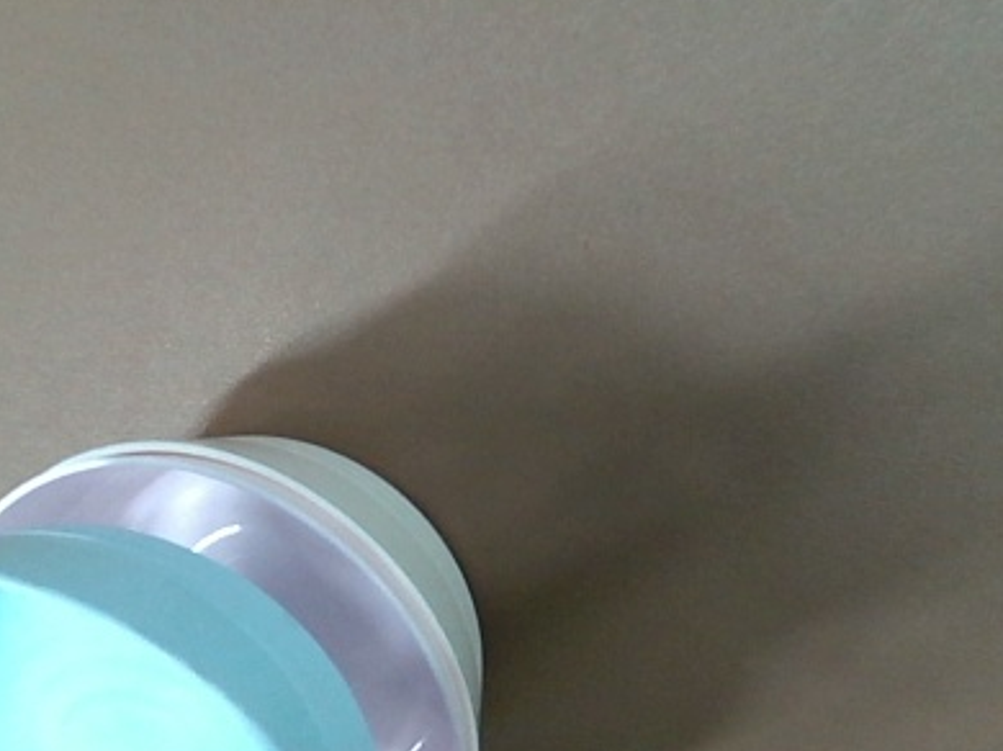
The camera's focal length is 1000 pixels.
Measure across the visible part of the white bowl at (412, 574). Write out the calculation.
Actual span ≈ 10.3 cm
Edges: (101, 448), (480, 740)
Span in pixels = √((480 - 101)² + (740 - 448)²) = 478 px
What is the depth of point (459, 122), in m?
0.198
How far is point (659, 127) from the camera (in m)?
0.186
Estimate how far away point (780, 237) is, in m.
0.185
